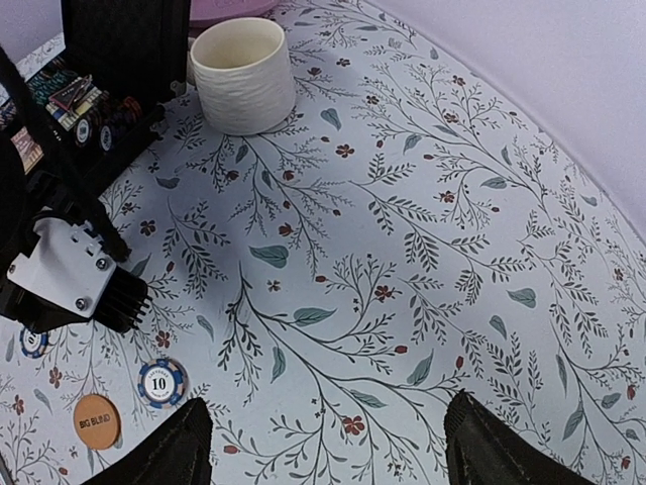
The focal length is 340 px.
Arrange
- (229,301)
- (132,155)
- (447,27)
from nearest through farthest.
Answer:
(229,301) < (132,155) < (447,27)

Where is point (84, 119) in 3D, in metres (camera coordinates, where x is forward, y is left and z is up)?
(0.304, 0.268, 0.135)

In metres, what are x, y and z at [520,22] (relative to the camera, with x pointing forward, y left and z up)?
(0.308, -0.234, 0.259)

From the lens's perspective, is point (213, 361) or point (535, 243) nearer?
point (213, 361)

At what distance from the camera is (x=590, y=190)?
1.051 ft

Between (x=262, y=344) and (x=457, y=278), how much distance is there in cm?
16.8

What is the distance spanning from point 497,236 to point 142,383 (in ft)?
1.085

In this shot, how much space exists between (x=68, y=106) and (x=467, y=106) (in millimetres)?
483

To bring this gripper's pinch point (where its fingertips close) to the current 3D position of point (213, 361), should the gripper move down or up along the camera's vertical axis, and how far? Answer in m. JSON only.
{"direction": "down", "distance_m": 0.041}

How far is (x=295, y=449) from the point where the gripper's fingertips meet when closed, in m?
0.164

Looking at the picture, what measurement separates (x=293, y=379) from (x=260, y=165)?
0.194 metres

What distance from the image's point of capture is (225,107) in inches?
11.54

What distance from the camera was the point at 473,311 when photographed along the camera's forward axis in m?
0.265

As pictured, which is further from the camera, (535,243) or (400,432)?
(535,243)

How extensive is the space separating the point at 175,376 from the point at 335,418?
126mm

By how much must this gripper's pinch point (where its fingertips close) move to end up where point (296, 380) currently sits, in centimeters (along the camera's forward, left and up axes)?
(14.9, 2.2, -5.2)

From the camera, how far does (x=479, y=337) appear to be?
0.256m

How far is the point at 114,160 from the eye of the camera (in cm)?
29.5

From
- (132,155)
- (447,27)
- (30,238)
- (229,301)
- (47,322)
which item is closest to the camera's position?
(30,238)

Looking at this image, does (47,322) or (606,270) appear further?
(606,270)

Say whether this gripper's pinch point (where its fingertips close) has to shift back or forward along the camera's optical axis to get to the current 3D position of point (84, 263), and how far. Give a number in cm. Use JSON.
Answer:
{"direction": "forward", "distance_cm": 6.5}

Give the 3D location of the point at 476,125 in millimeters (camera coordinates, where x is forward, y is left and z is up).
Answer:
(348, -172, 129)

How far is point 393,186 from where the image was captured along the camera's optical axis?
31.1cm

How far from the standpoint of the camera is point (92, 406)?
8.67 inches

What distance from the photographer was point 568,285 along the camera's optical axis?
0.899 feet

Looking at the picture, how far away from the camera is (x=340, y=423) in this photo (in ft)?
0.753

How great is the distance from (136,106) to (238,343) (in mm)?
256
